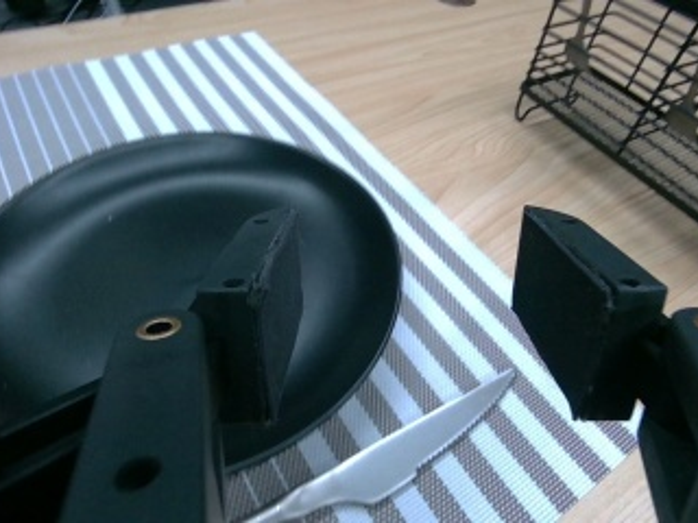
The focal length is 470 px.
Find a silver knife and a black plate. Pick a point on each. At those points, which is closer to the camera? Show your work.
Silver knife: at (400, 456), depth ≈ 20.4 cm
Black plate: at (118, 271), depth ≈ 25.1 cm
Compare the depths: 20.4 < 25.1
Closer: silver knife
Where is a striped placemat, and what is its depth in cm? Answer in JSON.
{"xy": [443, 317], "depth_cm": 25.6}
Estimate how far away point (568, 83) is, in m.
0.41
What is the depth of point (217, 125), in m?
0.35
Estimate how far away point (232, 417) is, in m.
0.08
